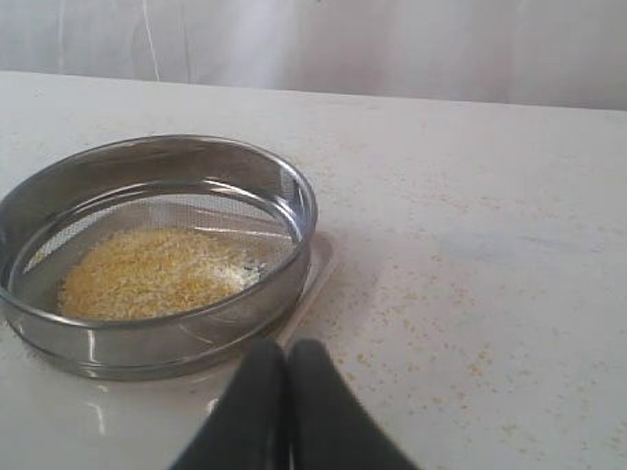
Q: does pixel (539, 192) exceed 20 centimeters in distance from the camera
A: Yes
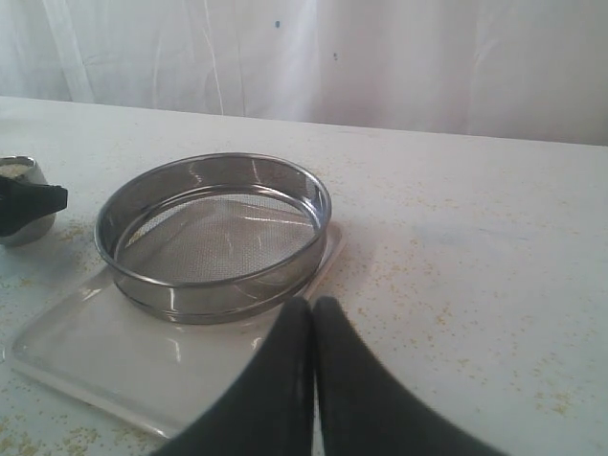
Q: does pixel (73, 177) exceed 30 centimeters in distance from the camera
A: Yes
